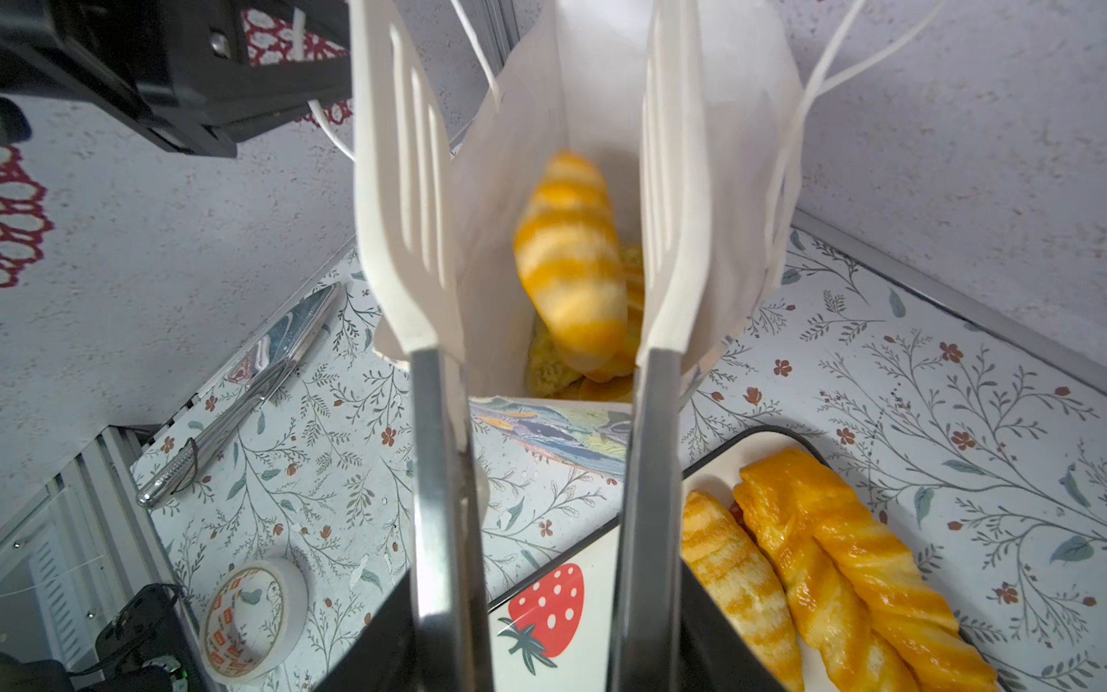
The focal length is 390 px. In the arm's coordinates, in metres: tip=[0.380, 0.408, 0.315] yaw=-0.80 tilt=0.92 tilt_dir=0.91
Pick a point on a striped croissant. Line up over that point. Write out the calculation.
Striped croissant: at (912, 618)
Where the gripper would land: (609, 544)
Offset right in the image ≈ 0.207 m
Offset up in the image ≈ -0.041 m
Image right, in the arm's axes = (cos(yaw), sin(yaw)) = (cos(-0.80), sin(-0.80)) = (0.697, -0.717)
Image up, in the arm's axes = (-sin(yaw), cos(yaw)) = (0.717, 0.697)
Move = offset right × image right + offset up × image up = 0.207 × (0.697, -0.717) + (-0.041) × (0.717, 0.697) = (0.115, -0.177) m
Target = tip + move = (0.380, 0.408) + (0.115, -0.177) = (0.495, 0.231) m
Length of the move = √(0.115² + (-0.177)²) = 0.211 m
Already lined up (within 0.02 m)? 0.211 ≥ 0.02, so no
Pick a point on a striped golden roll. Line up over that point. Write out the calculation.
Striped golden roll: at (567, 241)
Where the gripper would land: (609, 544)
Offset right in the image ≈ 0.000 m
Offset up in the image ≈ 0.118 m
Image right, in the arm's axes = (cos(yaw), sin(yaw)) = (cos(-0.80), sin(-0.80)) = (0.697, -0.717)
Image up, in the arm's axes = (-sin(yaw), cos(yaw)) = (0.717, 0.697)
Move = offset right × image right + offset up × image up = 0.000 × (0.697, -0.717) + 0.118 × (0.717, 0.697) = (0.085, 0.082) m
Target = tip + move = (0.380, 0.408) + (0.085, 0.082) = (0.465, 0.490) m
Length of the move = √(0.085² + 0.082²) = 0.118 m
Already lined up (within 0.02 m)? 0.118 ≥ 0.02, so no
